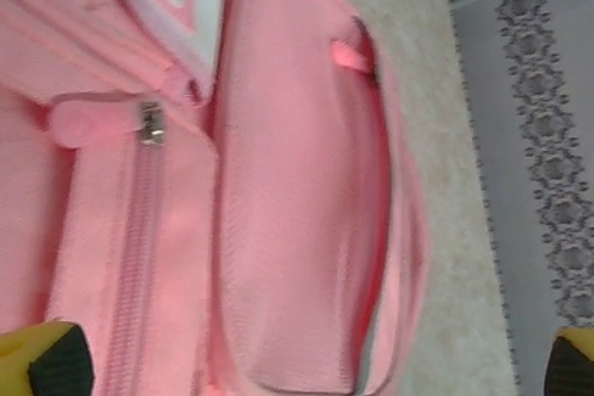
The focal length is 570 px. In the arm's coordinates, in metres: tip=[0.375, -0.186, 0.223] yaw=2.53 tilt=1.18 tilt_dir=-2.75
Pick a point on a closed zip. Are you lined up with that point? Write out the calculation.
Closed zip: at (139, 273)
Spot straight below the gripper: (35, 371)
Error right in the image ≈ 0.028 m
Error up in the image ≈ 0.031 m
Image right, in the arm's axes = (cos(yaw), sin(yaw)) = (cos(2.53), sin(2.53)) = (-0.819, 0.574)
Image up, in the arm's axes = (-sin(yaw), cos(yaw)) = (-0.574, -0.819)
Move = error right × image right + error up × image up = 0.028 × (-0.819, 0.574) + 0.031 × (-0.574, -0.819) = (-0.041, -0.009) m
Target = tip + move = (0.375, -0.186) + (-0.041, -0.009) = (0.334, -0.195) m
Distance to move = √((-0.041)² + (-0.009)²) = 0.042 m
Lined up (within 0.02 m)? 0.042 ≥ 0.02, so no
